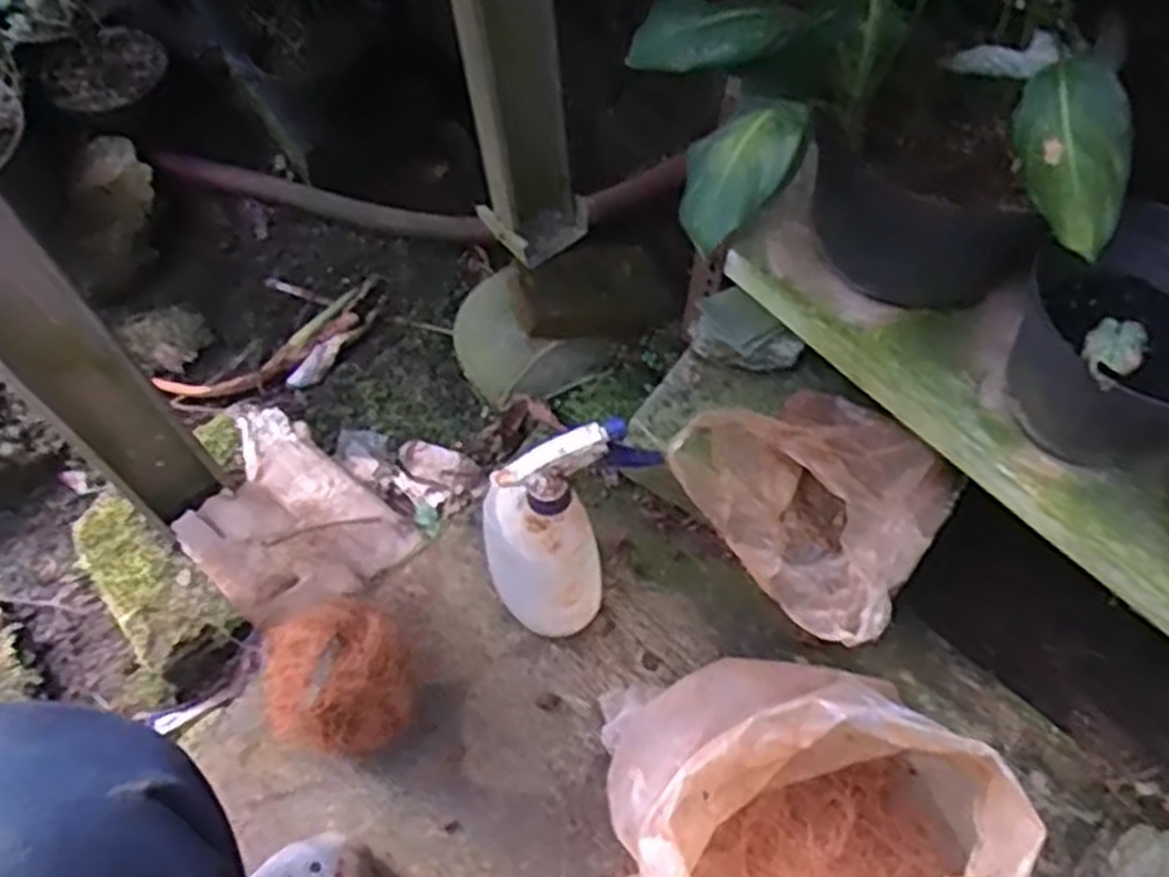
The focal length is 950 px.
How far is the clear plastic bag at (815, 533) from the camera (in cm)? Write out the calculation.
Endpoints: (686, 423), (888, 626)
Actual span ≈ 22.5 cm
Span in the image = sqrt((888 - 686)^2 + (626 - 423)^2) = 286 px
Depth = focal length * actual span / span in the image = 950 * 22.5 / 286 = 74.7 cm
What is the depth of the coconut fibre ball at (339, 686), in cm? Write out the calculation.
Endpoints: (340, 597), (340, 754)
Actual span ≈ 12.3 cm
Span in the image = 754 - 597 = 157 px
Depth = focal length * actual span / span in the image = 950 * 12.3 / 157 = 74.4 cm
